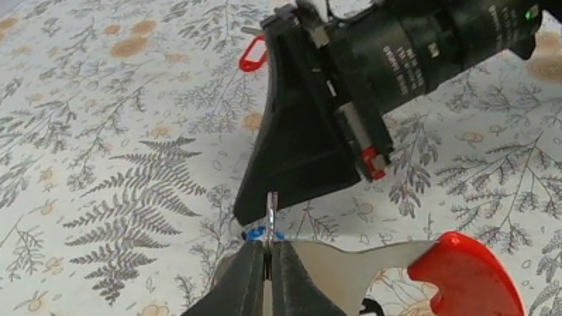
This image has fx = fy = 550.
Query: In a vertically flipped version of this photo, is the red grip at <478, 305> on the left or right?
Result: right
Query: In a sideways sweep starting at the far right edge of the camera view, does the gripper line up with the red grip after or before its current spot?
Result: before
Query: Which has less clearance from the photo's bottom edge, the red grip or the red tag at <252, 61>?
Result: the red grip
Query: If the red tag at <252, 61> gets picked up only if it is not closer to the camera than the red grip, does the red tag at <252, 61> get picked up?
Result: yes
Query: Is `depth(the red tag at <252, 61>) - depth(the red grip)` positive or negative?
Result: positive
